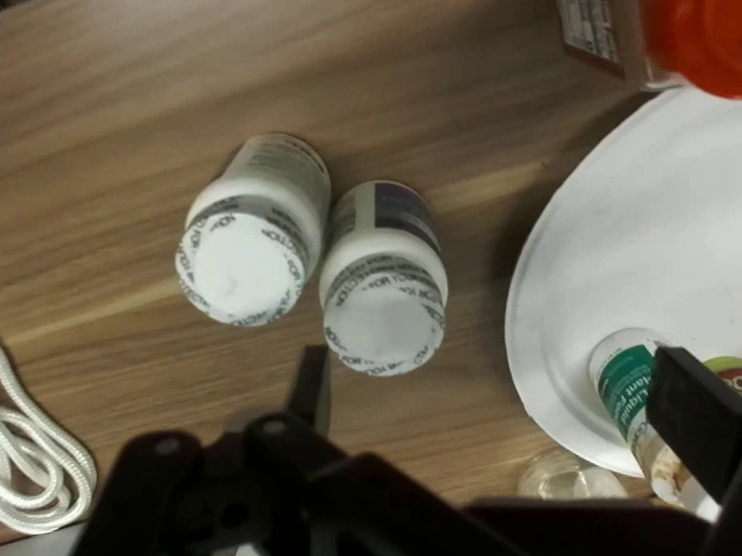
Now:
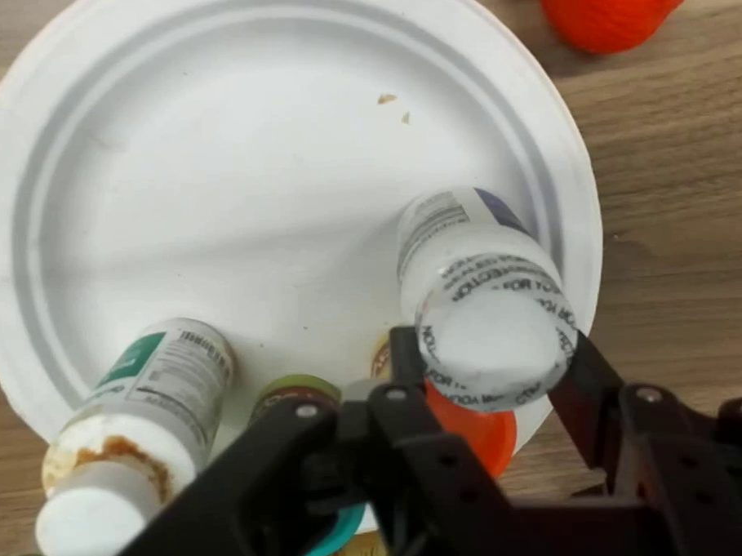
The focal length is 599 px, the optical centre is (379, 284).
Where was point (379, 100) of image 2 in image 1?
out of view
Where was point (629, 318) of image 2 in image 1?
out of view
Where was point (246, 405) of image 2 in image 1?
hidden
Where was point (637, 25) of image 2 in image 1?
out of view
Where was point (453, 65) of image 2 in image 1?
out of view
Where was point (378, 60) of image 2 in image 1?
out of view
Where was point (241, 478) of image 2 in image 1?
on the gripper
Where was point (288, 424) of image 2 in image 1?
on the gripper
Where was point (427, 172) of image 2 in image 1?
out of view
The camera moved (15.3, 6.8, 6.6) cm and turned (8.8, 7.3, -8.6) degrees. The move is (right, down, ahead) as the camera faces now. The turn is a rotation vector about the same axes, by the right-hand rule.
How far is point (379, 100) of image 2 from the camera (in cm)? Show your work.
Match in image 1: out of view, so can't triangulate
Depth ≈ 20.6 cm
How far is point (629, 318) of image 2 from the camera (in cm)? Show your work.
Match in image 1: out of view, so can't triangulate
Depth ≈ 24.3 cm
